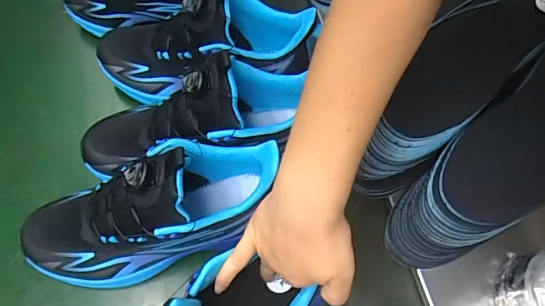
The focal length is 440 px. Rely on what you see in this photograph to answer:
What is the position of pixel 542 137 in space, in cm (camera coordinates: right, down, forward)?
(21.8, -1.2, 35.8)

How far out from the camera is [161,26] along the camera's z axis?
48.6 centimetres

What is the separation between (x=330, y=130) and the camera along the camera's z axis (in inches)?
10.77

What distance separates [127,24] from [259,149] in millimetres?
271

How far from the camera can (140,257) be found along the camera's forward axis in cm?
40.7

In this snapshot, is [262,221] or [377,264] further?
[377,264]

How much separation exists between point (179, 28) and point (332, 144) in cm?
27.0

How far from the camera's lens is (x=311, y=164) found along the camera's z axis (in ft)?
0.925

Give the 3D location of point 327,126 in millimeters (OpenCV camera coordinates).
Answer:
(34, -16, 273)

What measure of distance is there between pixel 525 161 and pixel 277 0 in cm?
39.8

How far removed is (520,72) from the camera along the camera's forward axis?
0.380 meters

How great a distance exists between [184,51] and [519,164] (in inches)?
13.00

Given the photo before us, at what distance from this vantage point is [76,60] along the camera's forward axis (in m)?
0.567

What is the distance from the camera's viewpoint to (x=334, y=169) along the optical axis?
0.915 ft

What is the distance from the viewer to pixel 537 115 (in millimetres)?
364

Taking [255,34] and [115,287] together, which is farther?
[255,34]

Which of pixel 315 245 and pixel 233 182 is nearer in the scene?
pixel 315 245

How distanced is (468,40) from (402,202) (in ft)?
0.554

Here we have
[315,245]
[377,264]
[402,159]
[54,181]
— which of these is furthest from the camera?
[54,181]

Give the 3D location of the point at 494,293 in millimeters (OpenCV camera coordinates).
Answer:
(208, 132, 416)

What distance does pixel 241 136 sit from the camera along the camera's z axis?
39.7 cm

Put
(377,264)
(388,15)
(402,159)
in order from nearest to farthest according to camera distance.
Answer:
(388,15) → (402,159) → (377,264)

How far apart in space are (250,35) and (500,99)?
0.275 metres
